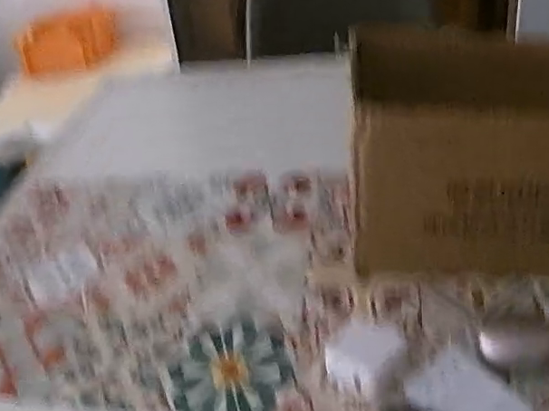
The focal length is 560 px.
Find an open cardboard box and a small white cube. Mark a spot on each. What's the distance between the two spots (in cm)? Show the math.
Open cardboard box: pixel (505, 157), depth ≈ 35.5 cm
Small white cube: pixel (363, 356), depth ≈ 36.0 cm
Difference in the image plane ≈ 16.5 cm
Depth difference = 36.0 − 35.5 = 0.5 cm
Straight-line distance = √(difference in the image plane² + depth difference²) = √(16.5² + 0.5²) = 16.5 cm
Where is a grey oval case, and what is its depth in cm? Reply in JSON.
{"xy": [515, 343], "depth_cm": 36.2}
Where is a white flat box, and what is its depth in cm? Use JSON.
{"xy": [468, 402], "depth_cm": 34.2}
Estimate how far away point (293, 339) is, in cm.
41.2
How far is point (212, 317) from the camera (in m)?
0.433
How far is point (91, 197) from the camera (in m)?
0.568
